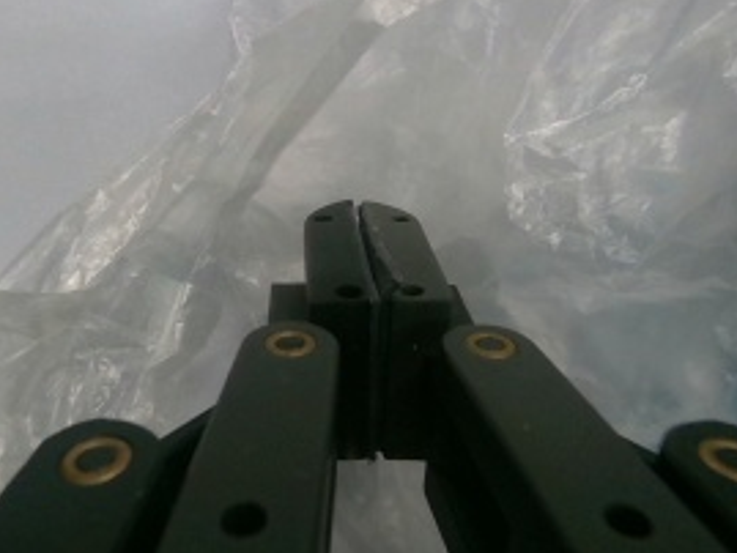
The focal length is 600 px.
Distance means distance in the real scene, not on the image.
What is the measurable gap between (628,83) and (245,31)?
0.311 feet

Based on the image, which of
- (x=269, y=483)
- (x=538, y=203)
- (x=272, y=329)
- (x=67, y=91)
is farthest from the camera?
(x=538, y=203)

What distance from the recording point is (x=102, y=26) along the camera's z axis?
126mm

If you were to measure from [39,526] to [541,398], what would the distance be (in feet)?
0.173

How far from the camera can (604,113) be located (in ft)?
0.493

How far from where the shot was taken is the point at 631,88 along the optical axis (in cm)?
15.2

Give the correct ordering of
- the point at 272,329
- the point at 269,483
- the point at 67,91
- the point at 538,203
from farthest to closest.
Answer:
the point at 538,203
the point at 67,91
the point at 272,329
the point at 269,483

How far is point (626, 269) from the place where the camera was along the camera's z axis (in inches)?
5.72

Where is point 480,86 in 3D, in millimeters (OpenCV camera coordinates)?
(26, -45, 143)

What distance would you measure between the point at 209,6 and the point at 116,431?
4.14 inches

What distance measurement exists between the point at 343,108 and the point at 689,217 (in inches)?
3.43

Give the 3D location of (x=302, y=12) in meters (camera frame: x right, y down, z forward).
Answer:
(-0.015, -0.058, 0.129)

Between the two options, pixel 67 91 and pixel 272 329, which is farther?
pixel 67 91

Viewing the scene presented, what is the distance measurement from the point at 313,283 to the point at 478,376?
0.028 metres

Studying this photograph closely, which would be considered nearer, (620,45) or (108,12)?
(108,12)

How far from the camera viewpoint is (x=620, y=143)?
0.488 ft

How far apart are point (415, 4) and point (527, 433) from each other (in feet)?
0.363

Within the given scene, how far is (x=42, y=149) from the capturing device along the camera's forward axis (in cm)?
11.1

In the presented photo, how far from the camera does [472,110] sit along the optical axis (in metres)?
0.142

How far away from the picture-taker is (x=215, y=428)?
62 mm

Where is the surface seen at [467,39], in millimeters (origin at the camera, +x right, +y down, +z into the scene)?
(23, -57, 144)

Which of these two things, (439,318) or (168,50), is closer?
(439,318)

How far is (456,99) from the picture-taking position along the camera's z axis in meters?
0.141
